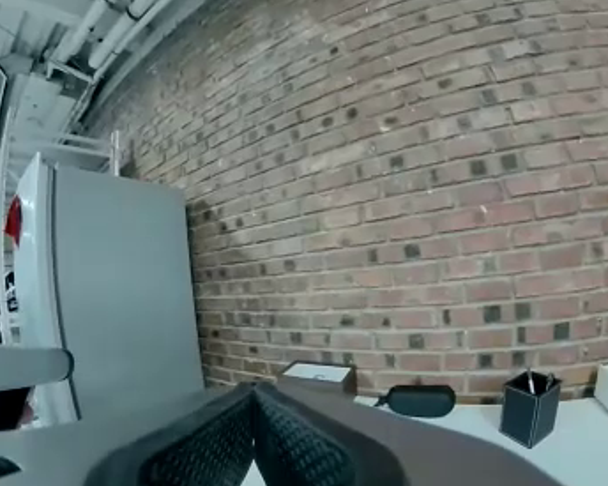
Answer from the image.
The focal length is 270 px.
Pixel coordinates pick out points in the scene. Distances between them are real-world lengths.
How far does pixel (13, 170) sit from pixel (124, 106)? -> 77.7 cm
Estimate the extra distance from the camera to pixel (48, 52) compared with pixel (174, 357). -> 31.7 cm
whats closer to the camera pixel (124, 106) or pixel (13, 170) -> pixel (13, 170)
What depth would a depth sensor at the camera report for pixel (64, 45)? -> 100.0 cm
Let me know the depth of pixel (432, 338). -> 65.8 cm
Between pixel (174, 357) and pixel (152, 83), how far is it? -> 140.5 cm
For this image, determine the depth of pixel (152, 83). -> 120.4 cm
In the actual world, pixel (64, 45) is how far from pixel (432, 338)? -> 228.4 cm
